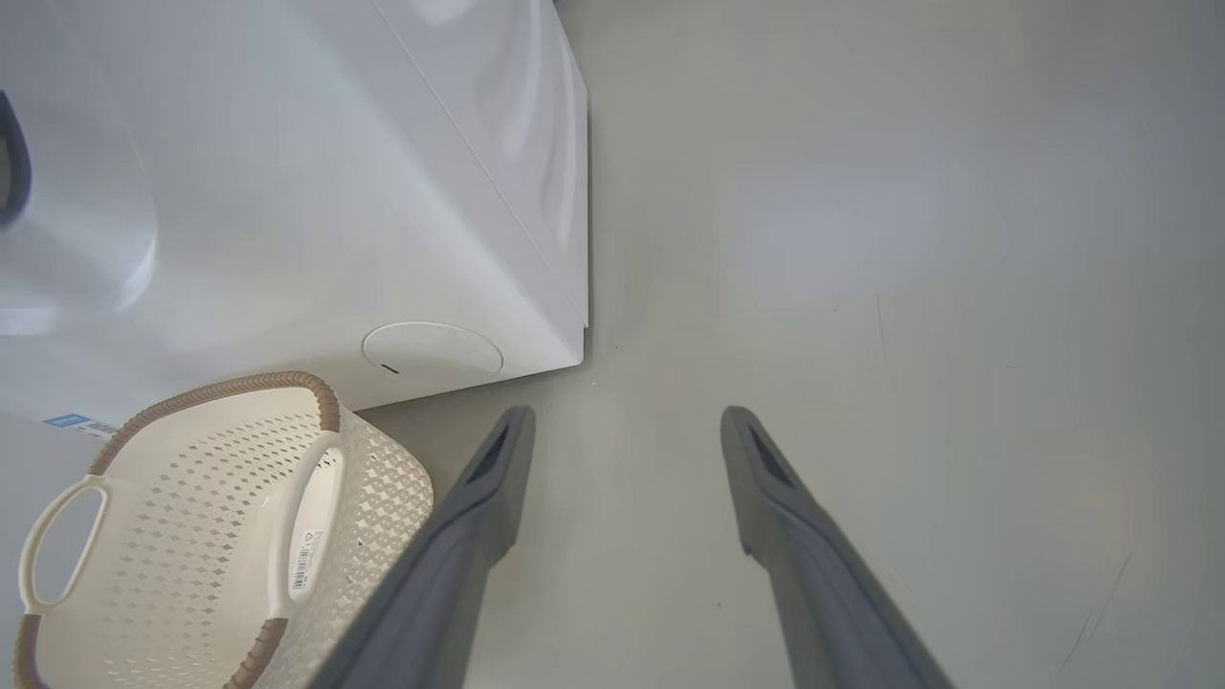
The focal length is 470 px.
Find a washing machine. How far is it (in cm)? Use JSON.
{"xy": [287, 191], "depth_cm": 23.0}
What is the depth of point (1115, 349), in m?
0.291
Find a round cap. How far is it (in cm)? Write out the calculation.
Position in the image: (433, 349)
Opposite edges: (368, 334), (496, 372)
Apparent size = √((496 − 368)² + (372 − 334)²) = 134 px
Physical size ≈ 10.5 cm
Depth = focal length × physical size ÷ apparent size = 470 × 10.5 ÷ 134 = 36.8 cm
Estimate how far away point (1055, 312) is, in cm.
31.3
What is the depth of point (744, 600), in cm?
30.1
